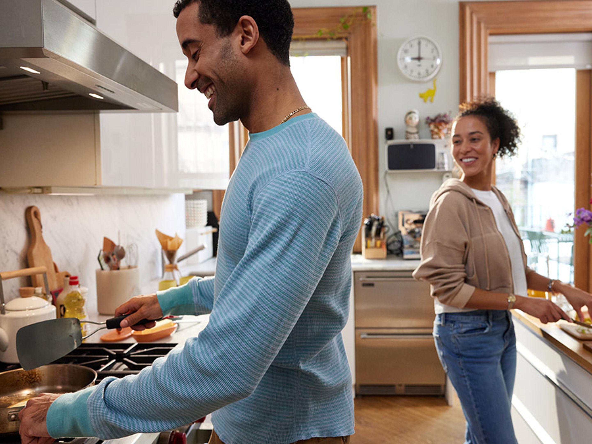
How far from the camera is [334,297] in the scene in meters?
0.91

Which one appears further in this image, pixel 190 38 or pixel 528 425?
pixel 528 425

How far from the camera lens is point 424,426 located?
9.38ft

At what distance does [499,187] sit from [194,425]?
306cm

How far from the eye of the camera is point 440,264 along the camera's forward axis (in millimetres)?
1696

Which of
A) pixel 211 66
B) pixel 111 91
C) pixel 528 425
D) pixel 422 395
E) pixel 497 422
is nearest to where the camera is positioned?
pixel 211 66

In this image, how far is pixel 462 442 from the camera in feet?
8.67

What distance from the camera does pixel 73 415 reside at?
76cm

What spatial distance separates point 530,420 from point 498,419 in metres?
0.44

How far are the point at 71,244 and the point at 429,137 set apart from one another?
2.54 meters

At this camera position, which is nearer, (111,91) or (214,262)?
(111,91)

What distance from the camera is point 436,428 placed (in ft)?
9.29

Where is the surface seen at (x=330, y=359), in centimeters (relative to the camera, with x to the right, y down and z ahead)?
(6, 25, 96)

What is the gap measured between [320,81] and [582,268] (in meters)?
2.36

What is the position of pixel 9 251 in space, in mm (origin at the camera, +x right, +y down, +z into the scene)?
(-896, 92, 1706)

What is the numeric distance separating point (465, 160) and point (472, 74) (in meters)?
1.98

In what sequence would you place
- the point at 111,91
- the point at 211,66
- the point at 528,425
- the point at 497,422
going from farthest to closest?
the point at 528,425 → the point at 497,422 → the point at 111,91 → the point at 211,66

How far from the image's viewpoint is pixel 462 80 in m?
3.60

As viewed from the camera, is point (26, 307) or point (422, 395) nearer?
point (26, 307)

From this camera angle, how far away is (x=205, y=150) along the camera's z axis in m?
2.73

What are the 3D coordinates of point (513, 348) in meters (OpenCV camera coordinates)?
(0.75, 0.44, 1.78)

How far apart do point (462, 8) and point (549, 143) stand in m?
1.15

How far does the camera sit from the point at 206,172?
109 inches
